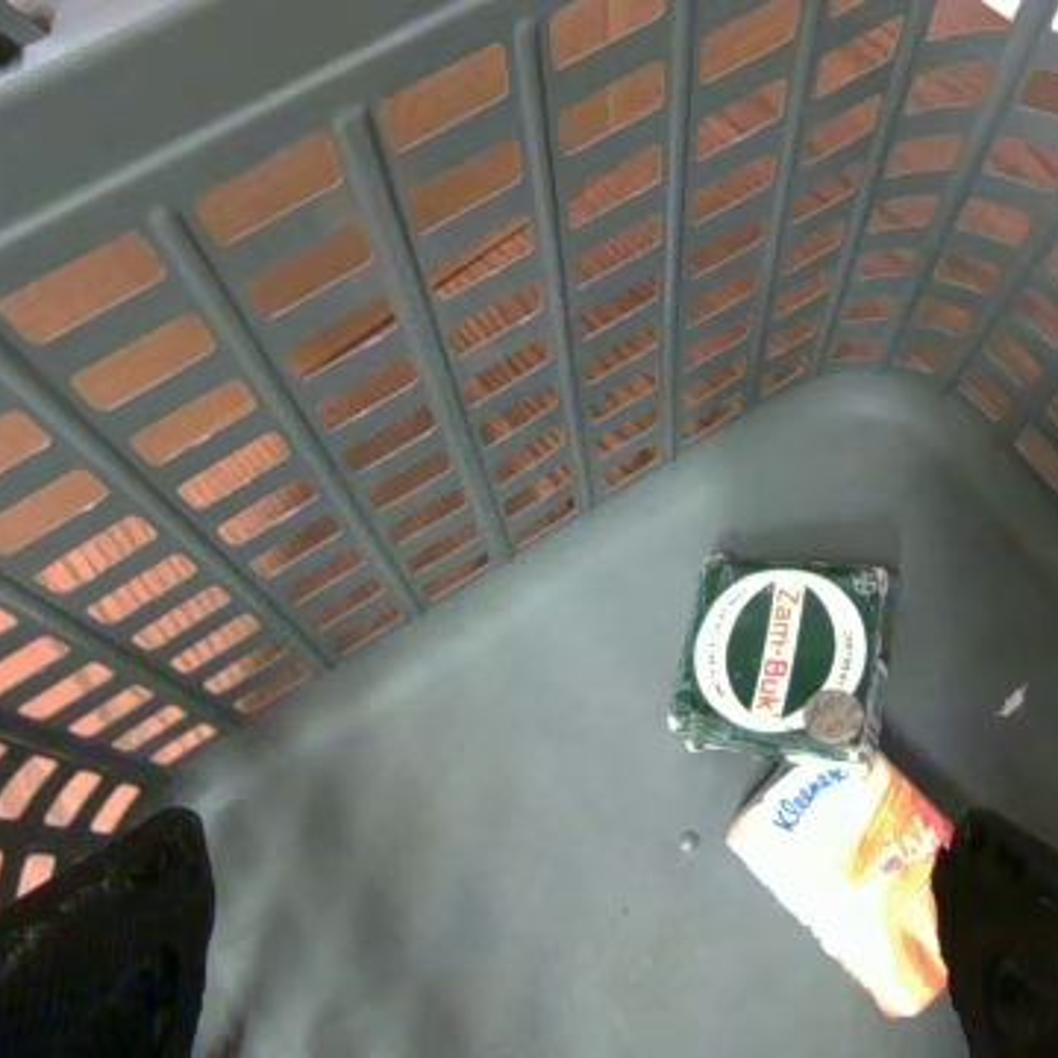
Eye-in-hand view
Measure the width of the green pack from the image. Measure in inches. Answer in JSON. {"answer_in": 2.5}
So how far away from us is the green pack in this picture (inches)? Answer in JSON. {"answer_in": 12.1}
